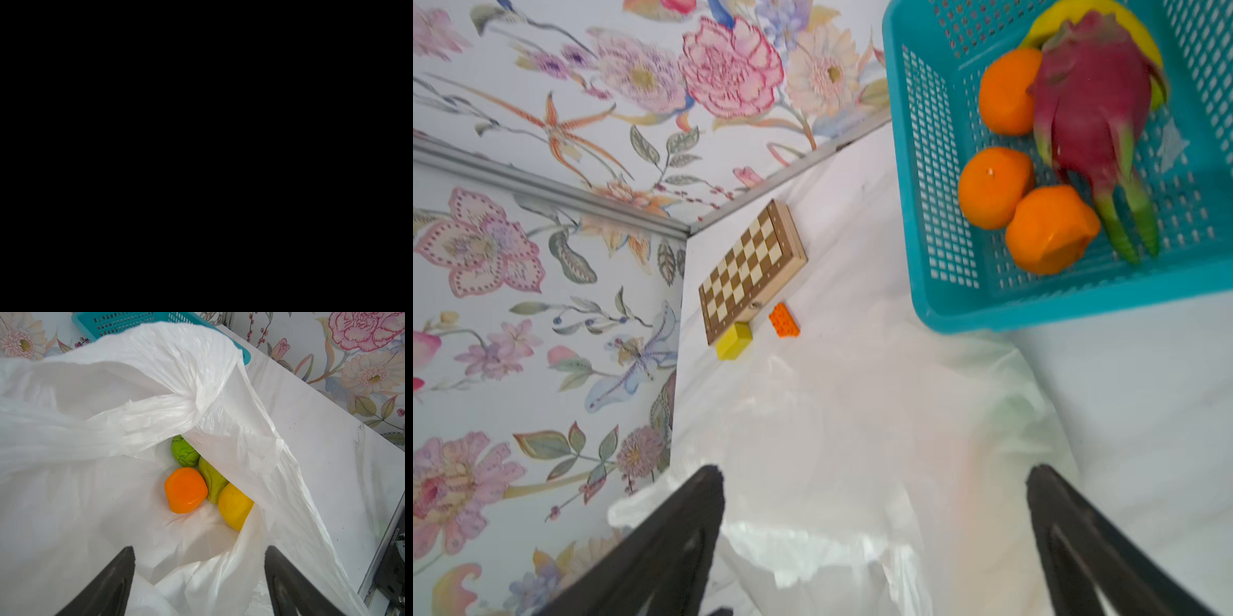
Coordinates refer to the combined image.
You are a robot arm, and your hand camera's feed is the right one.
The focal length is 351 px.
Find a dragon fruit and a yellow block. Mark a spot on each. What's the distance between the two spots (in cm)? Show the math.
Dragon fruit: at (1088, 106), depth ≈ 26.4 cm
Yellow block: at (735, 341), depth ≈ 58.0 cm
Offset in the image plane ≈ 44.4 cm
Depth offset = 58.0 - 26.4 = 31.6 cm
Distance = sqrt(offset in the image plane^2 + depth offset^2) = sqrt(44.4^2 + 31.6^2) = 54.5 cm
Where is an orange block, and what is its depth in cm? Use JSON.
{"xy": [784, 319], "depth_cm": 54.4}
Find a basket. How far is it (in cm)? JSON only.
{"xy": [1088, 308], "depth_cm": 22.6}
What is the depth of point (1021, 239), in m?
0.293
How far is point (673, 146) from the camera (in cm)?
59.8
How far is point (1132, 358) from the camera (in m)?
0.290
